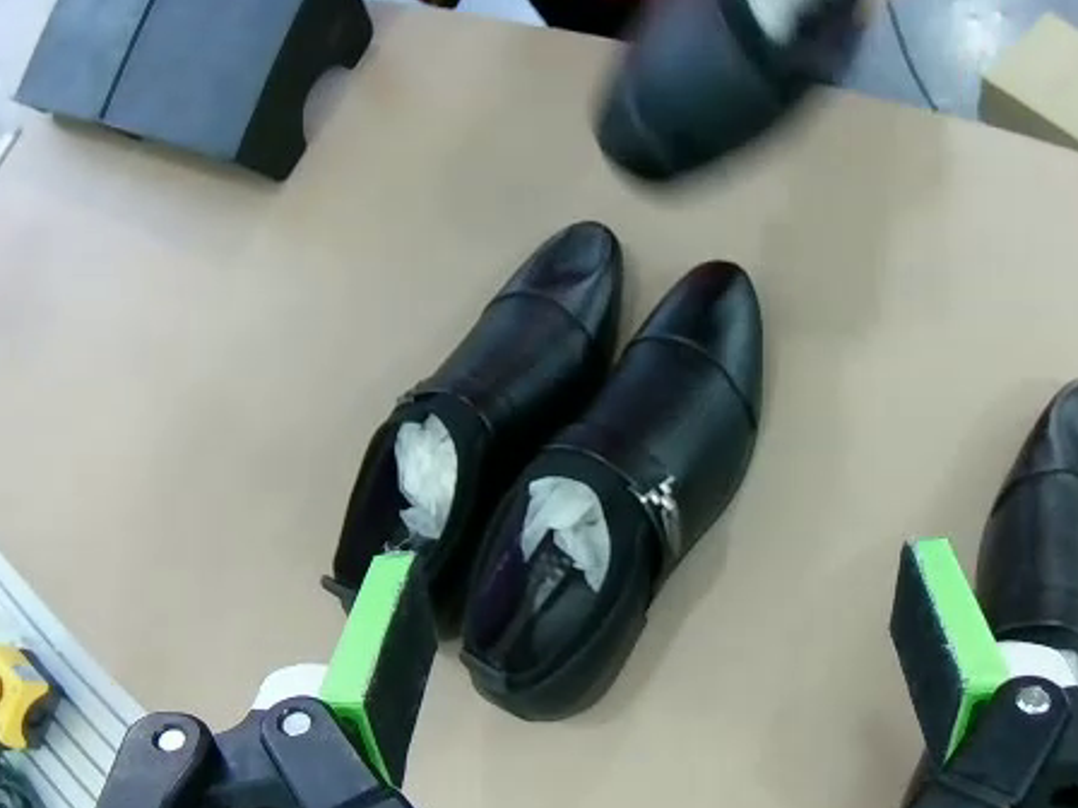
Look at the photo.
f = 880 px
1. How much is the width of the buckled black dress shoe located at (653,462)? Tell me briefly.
roughly 3.5 in
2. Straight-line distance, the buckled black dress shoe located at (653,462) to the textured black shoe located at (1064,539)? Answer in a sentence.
It's about 7.9 in.
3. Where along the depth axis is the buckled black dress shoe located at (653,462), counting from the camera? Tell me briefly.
Estimated at 16.3 in.
